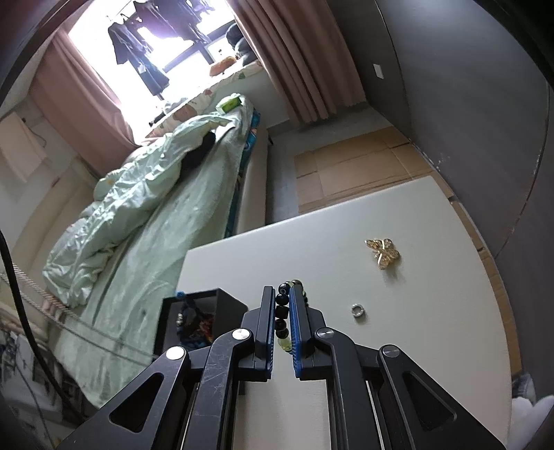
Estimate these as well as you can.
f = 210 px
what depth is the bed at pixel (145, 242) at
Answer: about 518 mm
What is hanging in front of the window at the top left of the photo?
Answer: Dark clothes are hanging there.
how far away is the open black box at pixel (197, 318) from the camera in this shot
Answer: about 240 mm
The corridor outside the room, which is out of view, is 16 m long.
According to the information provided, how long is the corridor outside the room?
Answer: 16 m long
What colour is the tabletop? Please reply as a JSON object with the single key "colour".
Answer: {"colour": "white"}
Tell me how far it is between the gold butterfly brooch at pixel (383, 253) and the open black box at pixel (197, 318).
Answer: about 232 mm
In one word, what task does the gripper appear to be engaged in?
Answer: Grasping
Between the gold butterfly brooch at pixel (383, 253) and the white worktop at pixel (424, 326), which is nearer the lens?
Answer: the white worktop
